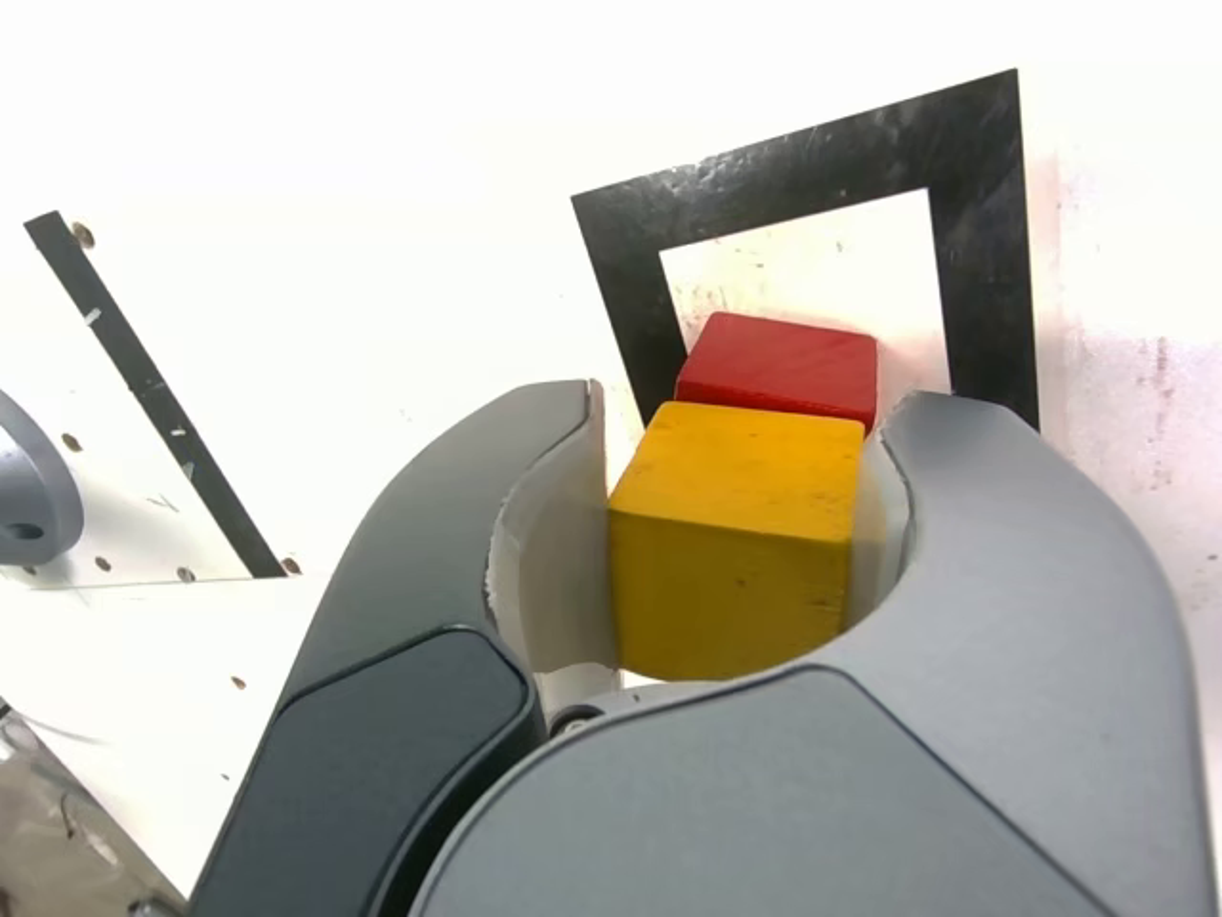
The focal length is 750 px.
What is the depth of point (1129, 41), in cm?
13.5
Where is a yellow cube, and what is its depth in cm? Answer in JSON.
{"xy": [736, 545], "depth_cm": 11.4}
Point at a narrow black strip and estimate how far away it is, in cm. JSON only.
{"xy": [155, 383], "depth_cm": 26.6}
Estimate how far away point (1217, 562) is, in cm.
17.9
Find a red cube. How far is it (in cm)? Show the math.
Position in the image: (783, 369)
Edge pixels: (692, 352), (876, 386)
Size in the image = √((876 - 692)² + (386 - 352)²) = 187 px
Actual size ≈ 3.9 cm
Distance from the camera = focal length · actual size / size in the image = 750 · 3.9 / 187 = 15.6 cm
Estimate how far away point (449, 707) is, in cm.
6.7
